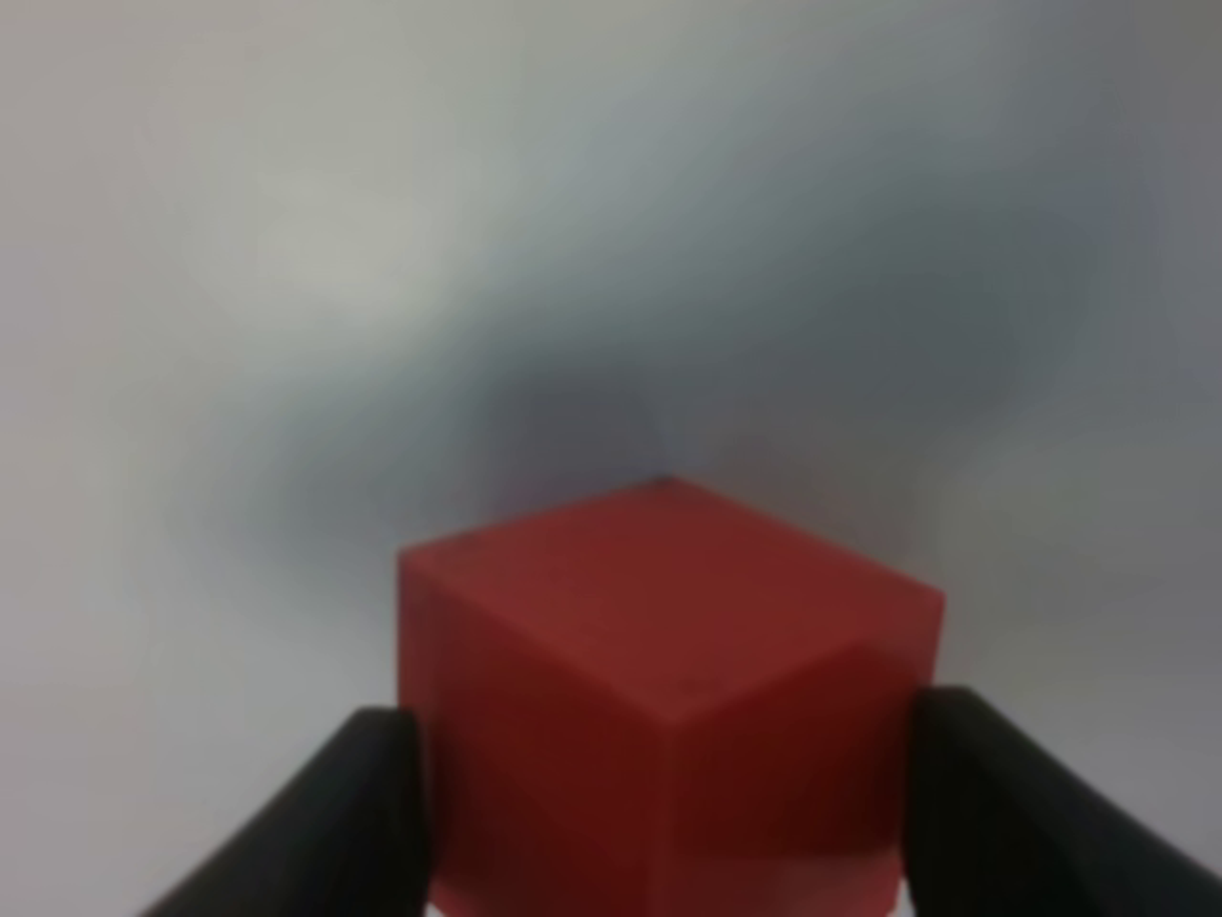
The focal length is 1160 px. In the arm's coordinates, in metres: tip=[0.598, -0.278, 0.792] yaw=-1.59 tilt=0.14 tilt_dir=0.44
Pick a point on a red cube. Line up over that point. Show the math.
Red cube: pixel (650, 652)
Spot straight below the gripper: (639, 749)
Offset right in the picture ≈ 0.001 m
Offset up in the picture ≈ 0.015 m
Picture right, in the arm's axes = (cos(yaw), sin(yaw)) = (cos(-1.59), sin(-1.59)) = (-0.019, -1.000)
Picture up, in the arm's axes = (-sin(yaw), cos(yaw)) = (1.000, -0.019)
Move = offset right · picture right + offset up · picture up = 0.001 · (-0.019, -1.000) + 0.015 · (1.000, -0.019) = (0.015, -0.001) m
Target = tip + move = (0.598, -0.278) + (0.015, -0.001) = (0.613, -0.279) m
Length of the move = √(0.015² + (-0.001)²) = 0.015 m
Lined up before the move (within 0.02 m)? 0.015 < 0.02, so yes
